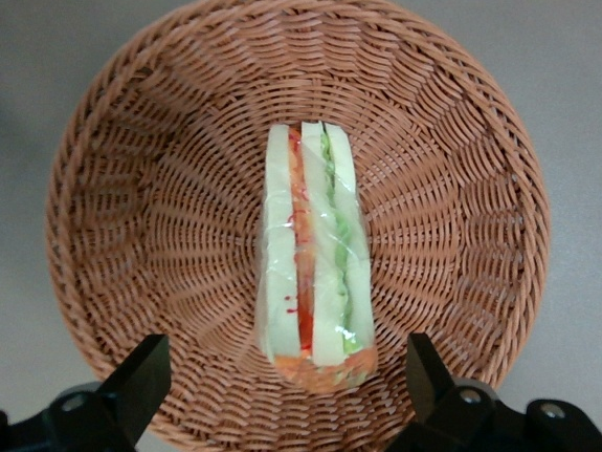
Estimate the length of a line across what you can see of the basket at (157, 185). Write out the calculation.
Physical size ≈ 28.7 cm
Opposite edges: (47, 217), (548, 217)
Size in pixels = 548 − 47 = 501 px
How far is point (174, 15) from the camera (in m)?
0.216
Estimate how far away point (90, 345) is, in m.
0.244
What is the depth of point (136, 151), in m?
0.258
